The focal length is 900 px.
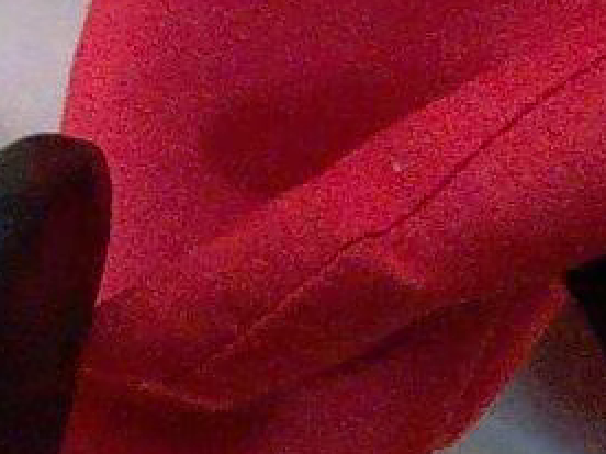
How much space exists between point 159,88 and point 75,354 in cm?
3.5

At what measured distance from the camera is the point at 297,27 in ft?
0.308

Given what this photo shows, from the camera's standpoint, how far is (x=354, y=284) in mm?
74

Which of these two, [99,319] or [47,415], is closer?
[47,415]

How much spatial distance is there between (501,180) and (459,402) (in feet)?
0.132

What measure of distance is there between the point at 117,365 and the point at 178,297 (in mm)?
11

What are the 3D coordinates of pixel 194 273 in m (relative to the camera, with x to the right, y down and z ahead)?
(-0.011, 0.004, 0.090)

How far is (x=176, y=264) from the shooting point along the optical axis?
0.096 m

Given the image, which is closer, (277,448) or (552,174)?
(552,174)

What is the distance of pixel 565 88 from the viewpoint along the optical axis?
6.8cm

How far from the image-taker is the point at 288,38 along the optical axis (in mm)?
95

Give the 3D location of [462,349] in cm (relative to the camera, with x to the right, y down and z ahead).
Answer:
(1.6, 1.3, 9.5)

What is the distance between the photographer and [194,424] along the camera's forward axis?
0.100 meters

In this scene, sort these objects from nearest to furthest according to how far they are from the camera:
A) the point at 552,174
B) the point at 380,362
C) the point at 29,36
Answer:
the point at 552,174
the point at 380,362
the point at 29,36

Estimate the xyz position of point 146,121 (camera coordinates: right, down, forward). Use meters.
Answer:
(-0.019, -0.013, 0.106)

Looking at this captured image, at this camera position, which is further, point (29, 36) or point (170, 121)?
point (29, 36)

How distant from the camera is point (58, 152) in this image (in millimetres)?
84

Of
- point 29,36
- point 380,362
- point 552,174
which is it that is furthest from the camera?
point 29,36

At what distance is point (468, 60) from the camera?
0.288 ft

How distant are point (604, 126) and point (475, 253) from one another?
14 millimetres

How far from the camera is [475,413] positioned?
106 millimetres

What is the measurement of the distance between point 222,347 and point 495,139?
1.34 inches
